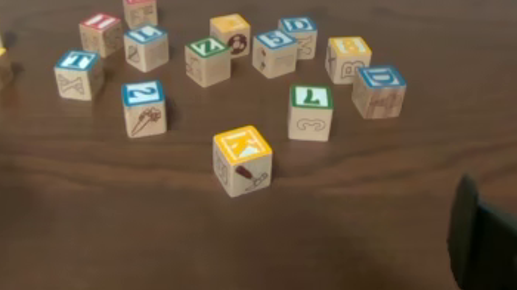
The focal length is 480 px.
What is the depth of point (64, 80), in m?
0.40
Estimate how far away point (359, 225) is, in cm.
29.5
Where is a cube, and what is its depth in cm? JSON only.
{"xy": [241, 148], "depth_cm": 31.0}
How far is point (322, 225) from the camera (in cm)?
29.6
